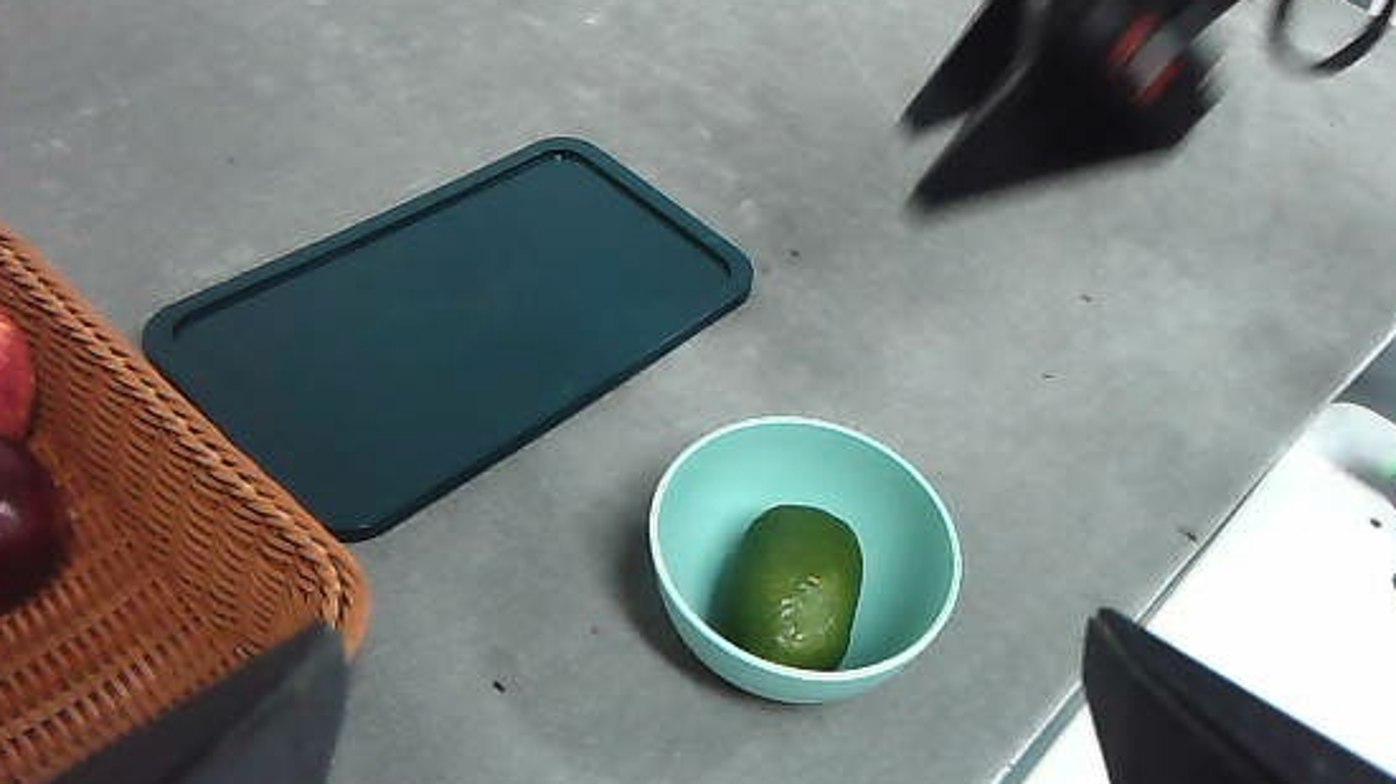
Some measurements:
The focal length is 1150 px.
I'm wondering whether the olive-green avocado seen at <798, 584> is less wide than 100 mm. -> yes
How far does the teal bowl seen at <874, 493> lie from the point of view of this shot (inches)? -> Roughly 19 in.
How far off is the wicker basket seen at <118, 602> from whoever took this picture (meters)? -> Somewhere near 0.43 m.
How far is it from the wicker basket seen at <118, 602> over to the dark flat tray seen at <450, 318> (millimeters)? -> About 194 mm apart.
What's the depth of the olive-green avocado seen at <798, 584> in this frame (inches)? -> It's roughly 17 in from the lens.
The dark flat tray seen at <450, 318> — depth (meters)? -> Depth: 0.56 m.
